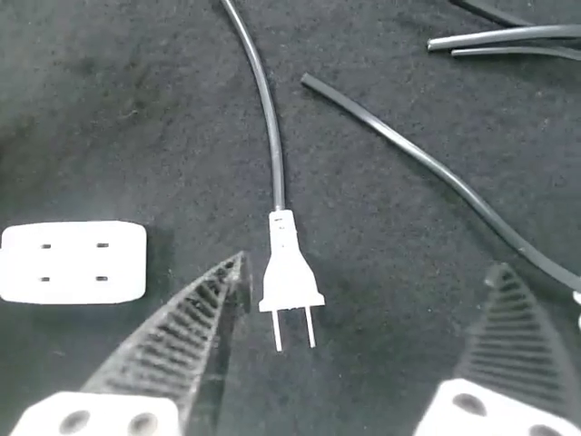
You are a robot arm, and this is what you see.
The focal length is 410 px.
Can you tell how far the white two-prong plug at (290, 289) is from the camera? Approximately 0.146 m.
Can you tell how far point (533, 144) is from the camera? Approximately 0.163 m.
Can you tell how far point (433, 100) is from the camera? Approximately 0.168 m.
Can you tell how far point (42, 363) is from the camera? Approximately 0.165 m.
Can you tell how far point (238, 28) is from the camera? Approximately 0.174 m.
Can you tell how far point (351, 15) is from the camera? Approximately 0.174 m.
